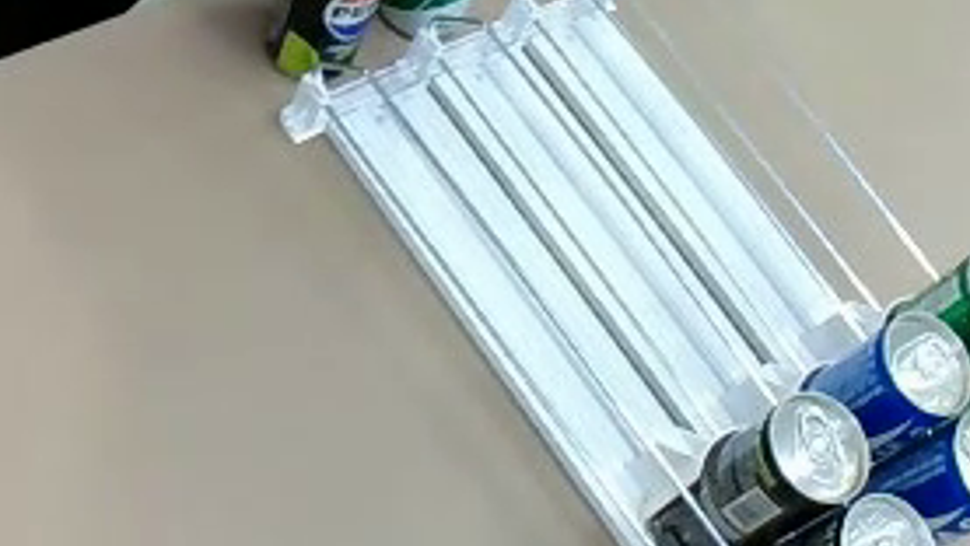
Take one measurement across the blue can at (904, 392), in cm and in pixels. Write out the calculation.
Actual size ≈ 4.8 cm
Opposite edges: (870, 344), (931, 430)
Size in pixels = √((931 − 870)² + (430 − 344)²) = 105 px
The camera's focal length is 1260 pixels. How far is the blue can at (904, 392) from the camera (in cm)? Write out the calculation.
Depth = focal length × actual size ÷ size in pixels = 1260 × 4.8 ÷ 105 = 57.6 cm
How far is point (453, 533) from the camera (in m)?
0.598
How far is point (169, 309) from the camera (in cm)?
59.6
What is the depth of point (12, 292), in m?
0.573
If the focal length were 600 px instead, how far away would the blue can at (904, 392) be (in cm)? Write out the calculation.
Depth = focal length × actual size ÷ size in pixels = 600 × 4.8 ÷ 105 = 27.4 cm
